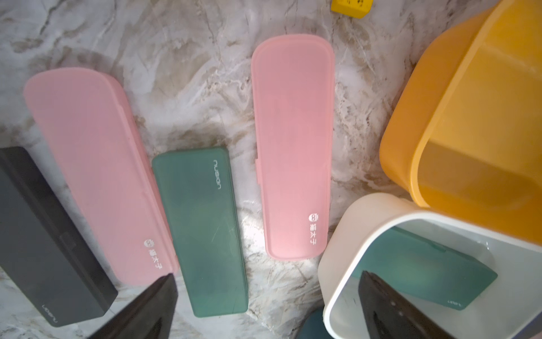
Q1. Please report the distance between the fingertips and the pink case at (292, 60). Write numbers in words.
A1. Sixteen centimetres

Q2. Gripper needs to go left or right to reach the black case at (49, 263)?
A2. Left

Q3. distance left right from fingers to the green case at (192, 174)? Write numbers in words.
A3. Left seven centimetres

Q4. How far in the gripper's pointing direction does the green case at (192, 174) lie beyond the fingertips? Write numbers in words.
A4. Ten centimetres

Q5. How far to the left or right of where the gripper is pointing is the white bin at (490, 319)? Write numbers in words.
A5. Right twenty-nine centimetres

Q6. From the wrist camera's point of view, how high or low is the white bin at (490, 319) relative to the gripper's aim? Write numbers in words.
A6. Down seventeen centimetres

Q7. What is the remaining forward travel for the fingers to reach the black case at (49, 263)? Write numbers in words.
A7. Eight centimetres

